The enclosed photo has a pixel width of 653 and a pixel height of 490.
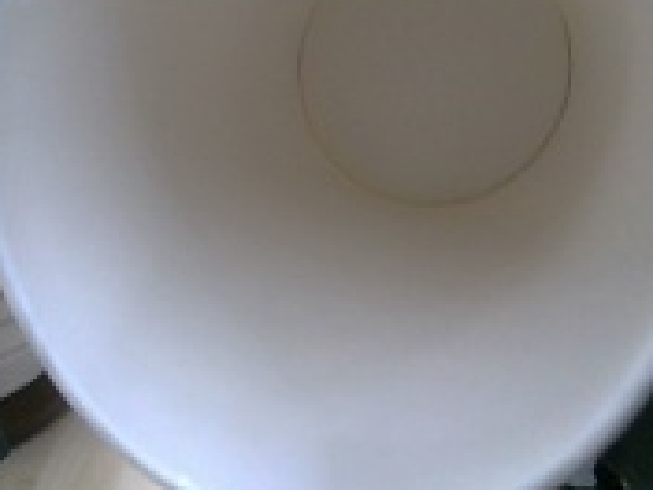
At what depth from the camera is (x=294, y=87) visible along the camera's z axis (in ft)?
0.524

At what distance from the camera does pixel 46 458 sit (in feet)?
0.789

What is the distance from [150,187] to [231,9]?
3.3 centimetres

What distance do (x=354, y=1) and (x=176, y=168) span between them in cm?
5.1

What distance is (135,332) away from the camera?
113 mm

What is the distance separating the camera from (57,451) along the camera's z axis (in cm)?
24.3

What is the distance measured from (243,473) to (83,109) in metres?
0.056

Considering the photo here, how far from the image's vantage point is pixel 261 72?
0.149 metres

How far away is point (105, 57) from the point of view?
11.5cm

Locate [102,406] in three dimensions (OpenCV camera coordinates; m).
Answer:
(-0.029, 0.021, 0.101)

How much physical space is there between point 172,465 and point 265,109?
74 millimetres

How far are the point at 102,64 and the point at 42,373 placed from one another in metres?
0.162

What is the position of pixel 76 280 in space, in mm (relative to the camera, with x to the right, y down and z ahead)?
(-35, 5, 109)

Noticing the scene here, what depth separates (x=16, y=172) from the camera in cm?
10.3

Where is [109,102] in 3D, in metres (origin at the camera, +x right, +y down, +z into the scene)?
(-0.032, -0.021, 0.118)

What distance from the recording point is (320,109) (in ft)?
0.536

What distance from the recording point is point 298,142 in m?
0.159

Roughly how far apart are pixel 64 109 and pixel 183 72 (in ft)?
0.085
